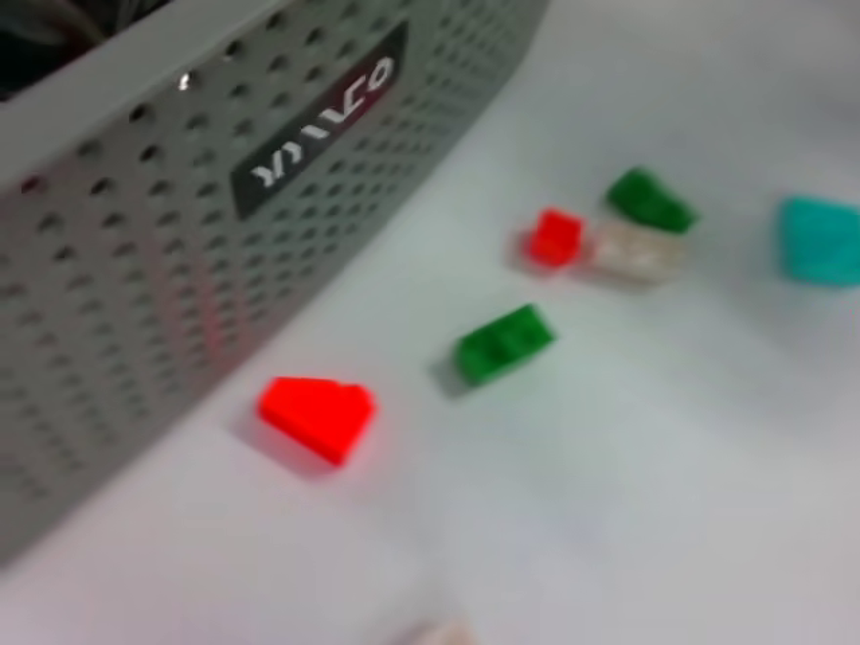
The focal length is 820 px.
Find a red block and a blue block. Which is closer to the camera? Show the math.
Red block: at (320, 413), depth ~ 24.9 cm
Blue block: at (820, 231), depth ~ 31.7 cm
Compare the depths: 24.9 < 31.7
Answer: red block
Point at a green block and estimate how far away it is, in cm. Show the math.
Position in the image: (508, 341)
Edges: (460, 369), (543, 322)
Apparent size = sqrt((543 - 460)**2 + (369 - 322)**2) = 95 px
Real size ~ 3.4 cm
Depth = focal length * real size / apparent size = 820 * 3.4 / 95 = 29.3 cm
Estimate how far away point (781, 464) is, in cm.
28.3
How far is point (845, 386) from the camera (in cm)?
30.1
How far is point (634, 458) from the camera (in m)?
0.275
